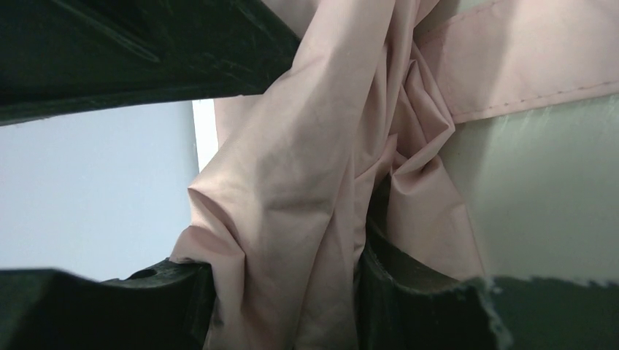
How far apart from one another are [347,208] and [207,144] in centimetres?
42.6

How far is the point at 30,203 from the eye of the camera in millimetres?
508

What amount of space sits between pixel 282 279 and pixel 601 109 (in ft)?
0.28

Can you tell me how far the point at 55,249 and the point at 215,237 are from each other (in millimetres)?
642

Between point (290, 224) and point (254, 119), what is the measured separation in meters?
0.03

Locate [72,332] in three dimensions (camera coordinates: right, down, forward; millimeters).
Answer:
(-30, 19, 39)

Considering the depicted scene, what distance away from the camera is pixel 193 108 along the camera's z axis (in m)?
0.57

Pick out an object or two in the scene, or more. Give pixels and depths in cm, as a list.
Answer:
- flat pink strap (525, 73): 7.7 cm

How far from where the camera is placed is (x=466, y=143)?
0.09 m

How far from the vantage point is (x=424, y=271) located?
0.08 meters

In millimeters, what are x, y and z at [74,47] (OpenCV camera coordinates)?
(-53, -29, 69)

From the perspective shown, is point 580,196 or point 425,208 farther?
point 425,208

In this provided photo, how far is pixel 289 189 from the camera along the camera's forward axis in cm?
8.4

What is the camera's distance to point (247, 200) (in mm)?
88

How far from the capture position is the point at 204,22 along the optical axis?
73 mm

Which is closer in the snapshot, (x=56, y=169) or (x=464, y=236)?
(x=464, y=236)

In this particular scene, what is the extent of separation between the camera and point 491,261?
0.308ft

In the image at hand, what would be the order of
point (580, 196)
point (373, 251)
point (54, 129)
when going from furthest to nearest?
point (54, 129)
point (373, 251)
point (580, 196)
